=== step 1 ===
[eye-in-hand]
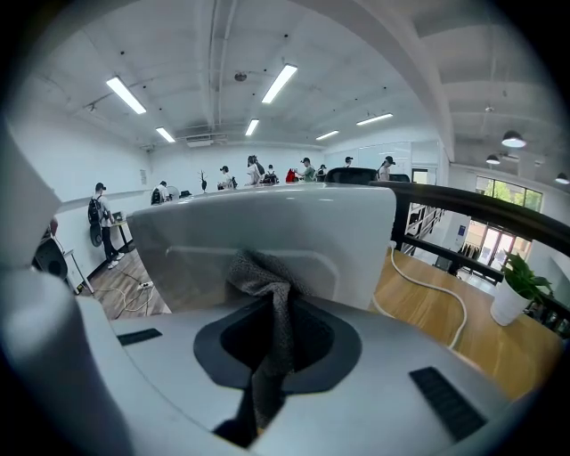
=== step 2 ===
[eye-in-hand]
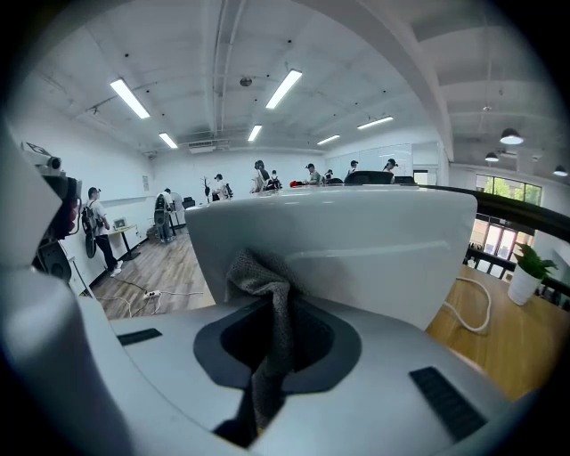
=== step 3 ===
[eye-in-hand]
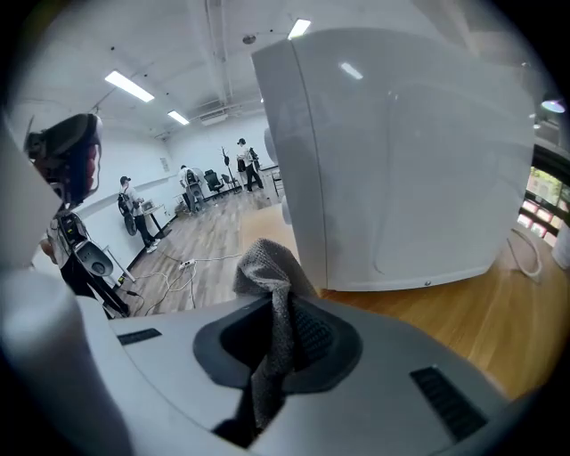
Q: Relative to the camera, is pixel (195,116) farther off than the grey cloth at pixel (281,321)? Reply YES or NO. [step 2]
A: YES.
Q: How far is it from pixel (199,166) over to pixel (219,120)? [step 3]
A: 5.8 feet.
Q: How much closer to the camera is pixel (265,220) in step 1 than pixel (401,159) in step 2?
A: 9.5 feet.
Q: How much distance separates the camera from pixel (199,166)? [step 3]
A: 13.7 feet.
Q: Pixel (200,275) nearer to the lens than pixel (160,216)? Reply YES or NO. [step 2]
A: YES.
